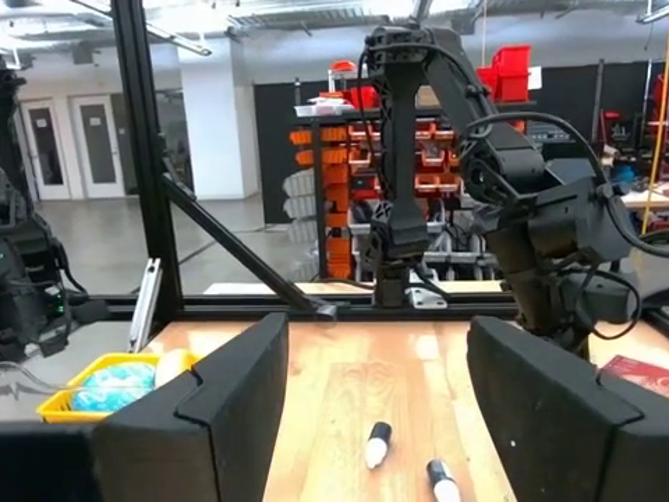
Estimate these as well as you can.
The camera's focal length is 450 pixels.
Looking through the camera, the surface at (x=360, y=211) is about 234.7cm away.
In the real scene, the surface at (x=460, y=80) and the surface at (x=396, y=275) are separated by 29.4cm, point to point.
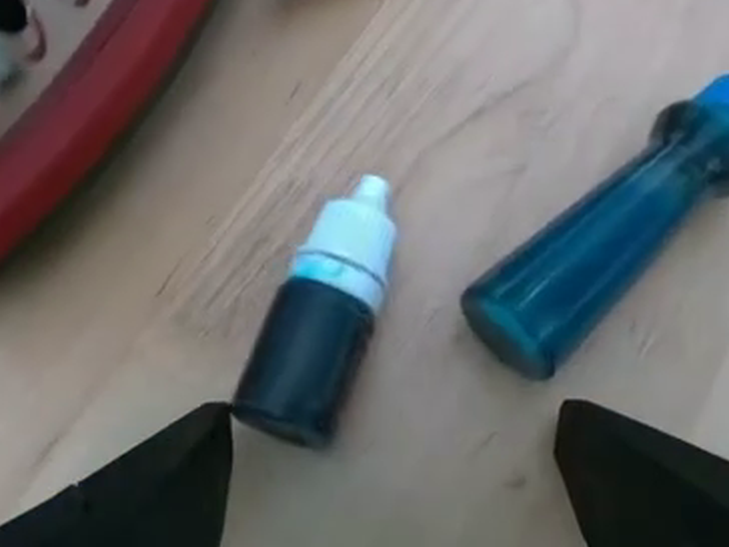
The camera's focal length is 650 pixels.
Looking through the camera, the surface at (x=183, y=215) is about 13.2cm away.
In the real scene, the surface at (x=183, y=215) and the surface at (x=321, y=275) are separated by 4.0cm, point to point.
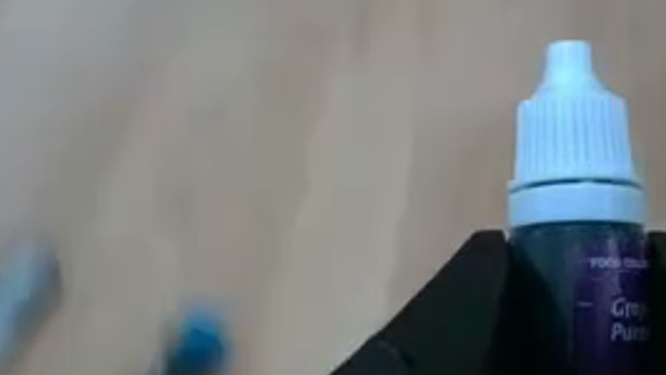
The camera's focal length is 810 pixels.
Looking through the camera, the surface at (x=401, y=208) is about 33.0cm away.
In the real scene, the surface at (x=464, y=93) and the surface at (x=634, y=93) are separated by 7.5cm, point to point.
